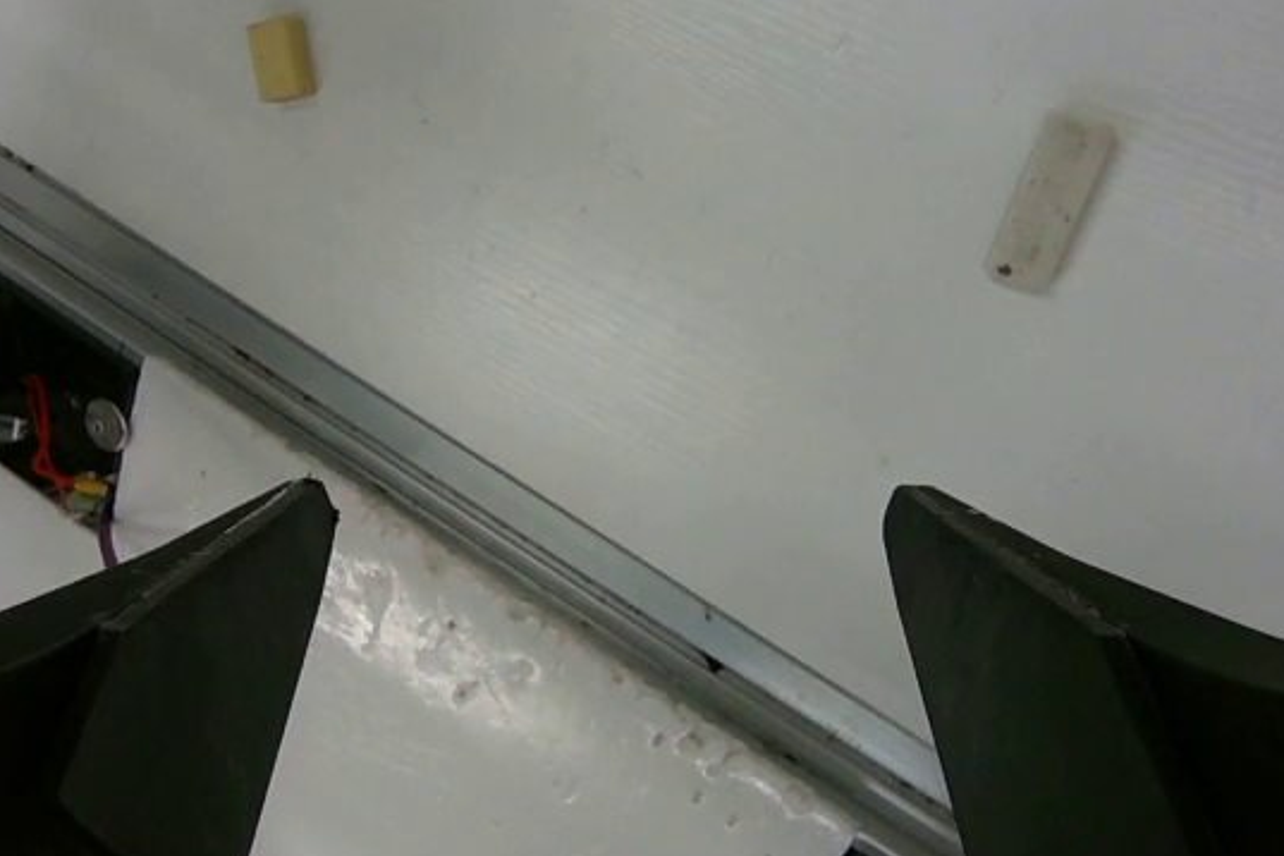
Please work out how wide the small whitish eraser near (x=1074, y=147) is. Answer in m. It measures about 0.021 meters.
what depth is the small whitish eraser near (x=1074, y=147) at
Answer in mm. The small whitish eraser near (x=1074, y=147) sits about 289 millimeters away.
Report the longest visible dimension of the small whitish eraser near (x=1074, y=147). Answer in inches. It measures roughly 2.2 inches.
